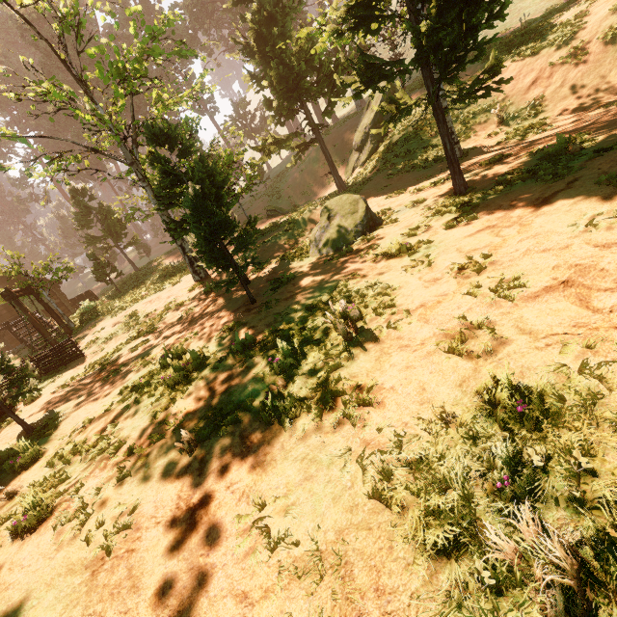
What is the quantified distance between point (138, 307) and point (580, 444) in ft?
60.1

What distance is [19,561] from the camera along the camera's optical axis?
414cm

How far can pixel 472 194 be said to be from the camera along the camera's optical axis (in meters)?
9.01

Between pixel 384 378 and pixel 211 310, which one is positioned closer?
pixel 384 378

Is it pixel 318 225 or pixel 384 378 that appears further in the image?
pixel 318 225

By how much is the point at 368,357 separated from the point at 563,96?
53.5 ft

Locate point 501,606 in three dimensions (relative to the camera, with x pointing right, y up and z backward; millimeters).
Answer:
(1191, -1839, -1901)

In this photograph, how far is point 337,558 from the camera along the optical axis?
2555 millimetres

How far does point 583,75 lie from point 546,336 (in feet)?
53.4

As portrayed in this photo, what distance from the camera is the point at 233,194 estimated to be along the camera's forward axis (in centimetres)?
2080

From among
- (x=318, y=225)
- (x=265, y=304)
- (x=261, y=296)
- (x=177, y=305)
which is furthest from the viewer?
(x=177, y=305)

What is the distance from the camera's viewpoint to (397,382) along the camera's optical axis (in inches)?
156

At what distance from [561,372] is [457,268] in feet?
9.83

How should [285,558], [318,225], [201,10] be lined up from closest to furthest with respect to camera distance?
[285,558] < [318,225] < [201,10]

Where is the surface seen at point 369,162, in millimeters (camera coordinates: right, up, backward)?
(4301, 10260, -21672)

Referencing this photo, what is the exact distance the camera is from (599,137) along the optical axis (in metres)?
8.34

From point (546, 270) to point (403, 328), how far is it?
2.18m

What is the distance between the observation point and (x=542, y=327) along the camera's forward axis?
12.0 ft

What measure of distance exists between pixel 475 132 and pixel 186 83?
42910 mm

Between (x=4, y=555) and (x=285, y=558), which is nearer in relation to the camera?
(x=285, y=558)

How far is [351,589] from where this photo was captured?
2340mm

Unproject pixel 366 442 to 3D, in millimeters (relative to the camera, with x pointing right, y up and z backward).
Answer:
(642, -1481, -3396)

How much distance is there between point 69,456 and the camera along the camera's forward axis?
232 inches
